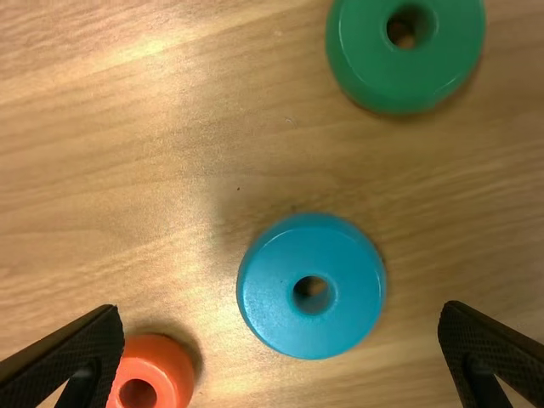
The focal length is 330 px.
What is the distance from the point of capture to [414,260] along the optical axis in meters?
0.15

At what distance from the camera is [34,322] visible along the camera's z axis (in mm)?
165

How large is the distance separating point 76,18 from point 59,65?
2.1 cm

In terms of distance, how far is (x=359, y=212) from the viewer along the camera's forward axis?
0.485 feet

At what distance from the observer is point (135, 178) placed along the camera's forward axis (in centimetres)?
15.1

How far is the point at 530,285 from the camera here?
147 millimetres

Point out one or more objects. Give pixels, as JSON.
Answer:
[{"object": "light blue ring", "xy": [311, 286]}]

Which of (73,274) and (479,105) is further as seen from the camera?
(73,274)

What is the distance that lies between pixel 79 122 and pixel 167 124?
41mm

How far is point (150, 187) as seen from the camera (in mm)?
152

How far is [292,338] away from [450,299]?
0.07 meters

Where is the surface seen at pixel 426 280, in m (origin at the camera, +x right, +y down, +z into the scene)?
(0.069, 0.036, 0.150)

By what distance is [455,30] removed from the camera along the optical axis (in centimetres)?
11.7

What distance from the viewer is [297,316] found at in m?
0.14

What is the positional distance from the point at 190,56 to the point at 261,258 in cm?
9.1

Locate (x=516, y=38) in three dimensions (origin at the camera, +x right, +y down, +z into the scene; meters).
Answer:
(0.098, -0.066, 0.133)

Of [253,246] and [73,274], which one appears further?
[73,274]
